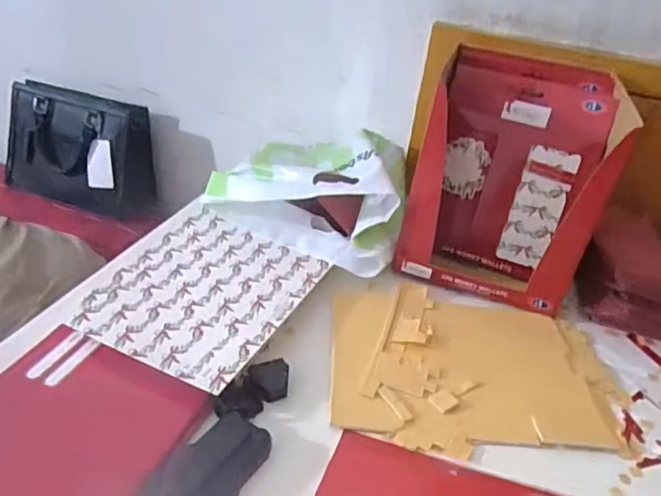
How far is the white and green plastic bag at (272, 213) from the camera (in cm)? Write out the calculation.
Edges: (201, 200), (404, 200)
Physical span ≈ 27.6 cm
Span in the image = 404 - 201 = 203 px
Focal length ≈ 550 px
Depth = focal length * physical span / span in the image = 550 * 27.6 / 203 = 74.8 cm
